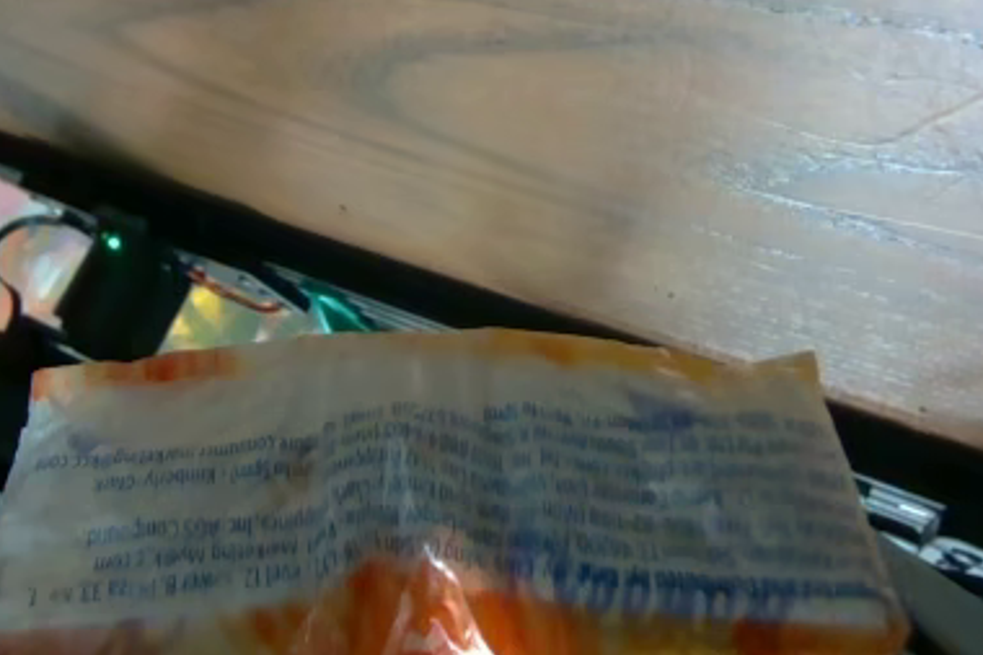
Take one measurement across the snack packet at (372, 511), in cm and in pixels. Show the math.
True size ≈ 7.1 cm
Edges: (0, 513), (859, 509)
Size in the image = √((859 − 0)² + (513 − 509)²) = 859 px
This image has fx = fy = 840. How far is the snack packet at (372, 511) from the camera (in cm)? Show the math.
Distance = focal length × true size ÷ size in the image = 840 × 7.1 ÷ 859 = 6.9 cm
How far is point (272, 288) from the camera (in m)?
0.432
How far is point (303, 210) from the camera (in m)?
0.367
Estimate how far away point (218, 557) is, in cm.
6.5
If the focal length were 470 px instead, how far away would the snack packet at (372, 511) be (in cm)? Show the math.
Distance = focal length × true size ÷ size in the image = 470 × 7.1 ÷ 859 = 3.9 cm
